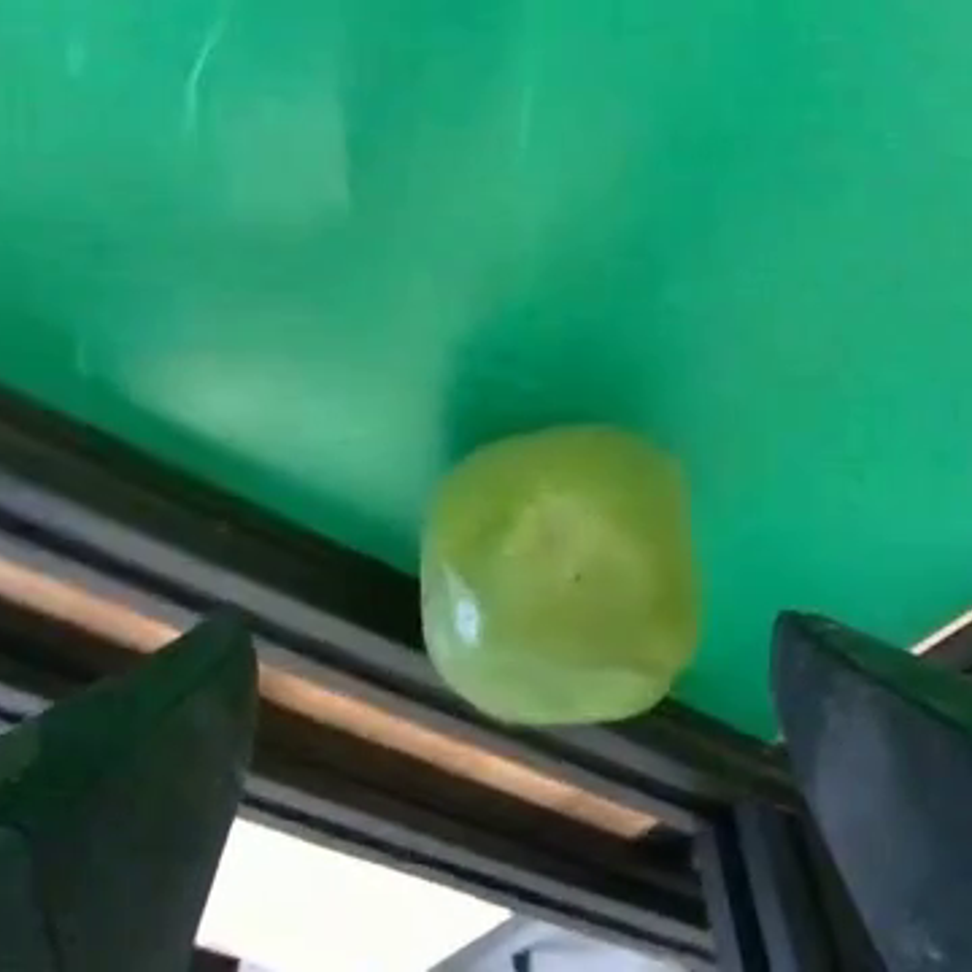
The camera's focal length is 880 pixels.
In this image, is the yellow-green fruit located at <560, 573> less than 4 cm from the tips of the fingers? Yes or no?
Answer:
yes
